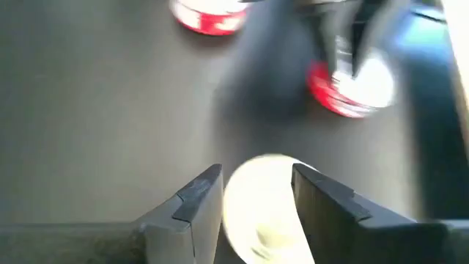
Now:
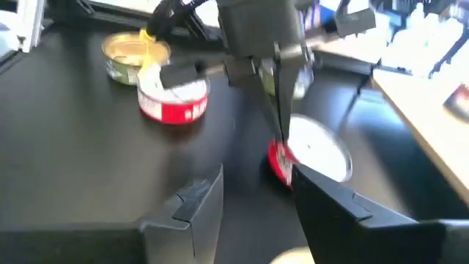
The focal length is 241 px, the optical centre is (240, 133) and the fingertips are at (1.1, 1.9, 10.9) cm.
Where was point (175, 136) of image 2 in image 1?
[209, 46]
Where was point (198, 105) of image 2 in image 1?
[238, 16]
